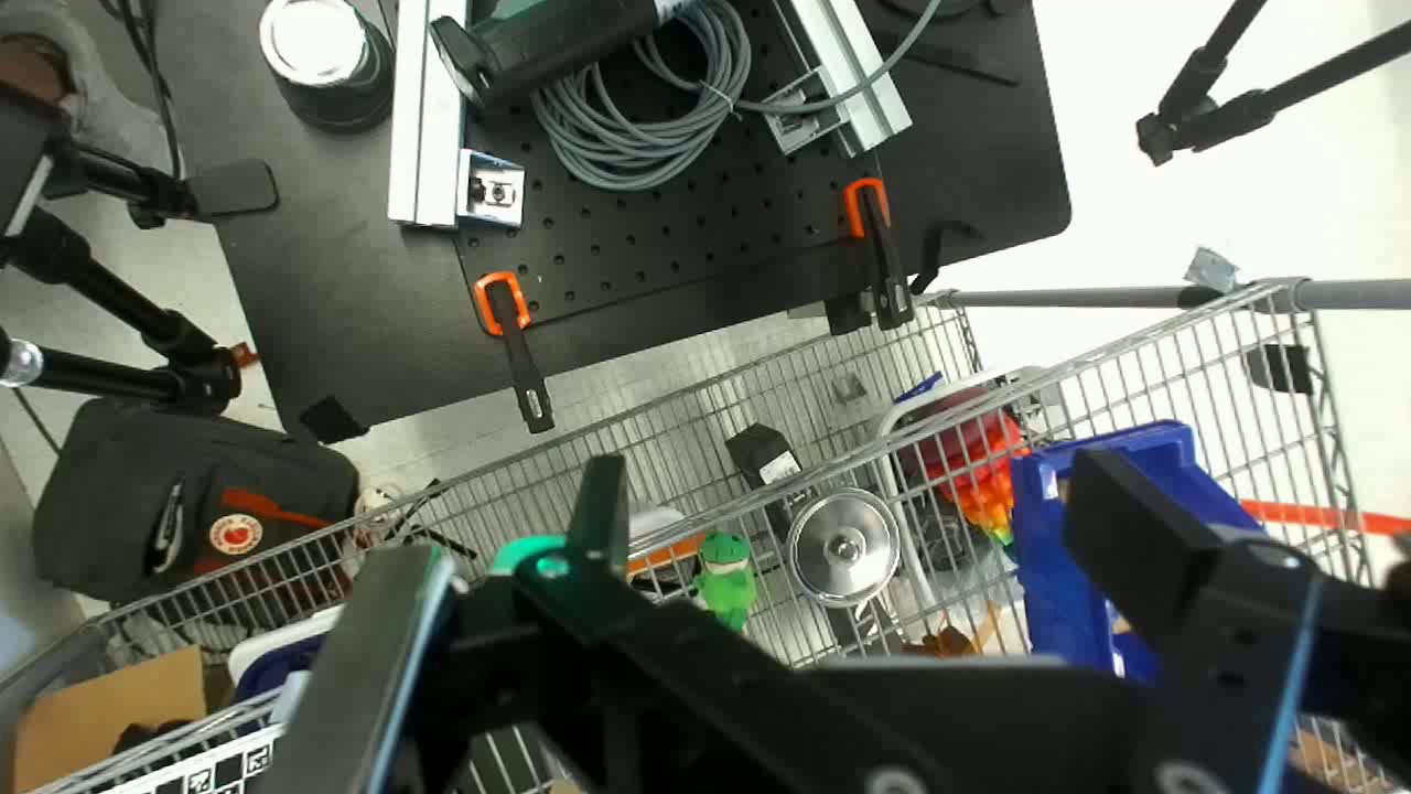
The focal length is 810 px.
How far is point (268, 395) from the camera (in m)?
1.237
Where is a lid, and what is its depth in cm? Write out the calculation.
Pixel: (844, 536)
Edge pixels: (819, 496), (869, 597)
Span in the image = √((869 - 819)² + (597 - 496)²) = 113 px
Actual span ≈ 9.2 cm
Distance from the camera = focal length · actual span / span in the image = 810 · 9.2 / 113 = 65.9 cm
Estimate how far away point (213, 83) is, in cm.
51.6
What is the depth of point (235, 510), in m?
1.132
